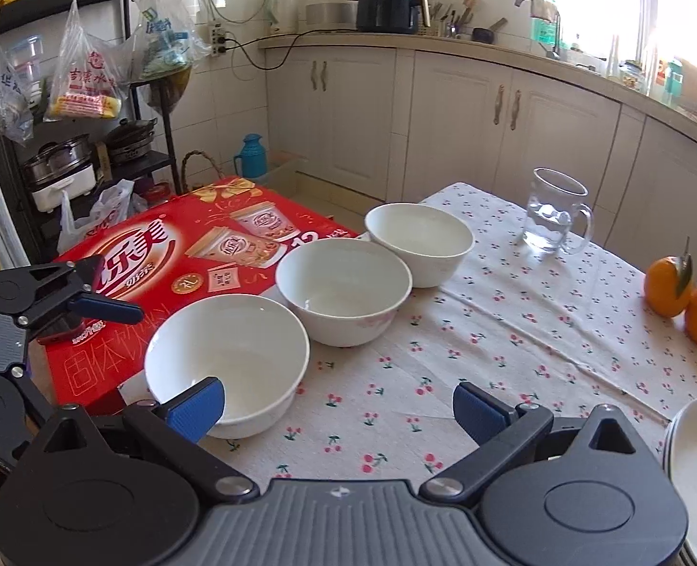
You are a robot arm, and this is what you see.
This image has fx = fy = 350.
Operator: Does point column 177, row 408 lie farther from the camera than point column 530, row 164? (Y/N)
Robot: N.
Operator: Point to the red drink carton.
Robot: column 198, row 259
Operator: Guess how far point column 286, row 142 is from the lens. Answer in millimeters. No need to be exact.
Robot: Roughly 1780 millimetres.
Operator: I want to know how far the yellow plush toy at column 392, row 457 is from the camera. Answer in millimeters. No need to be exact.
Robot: I don't see a yellow plush toy.
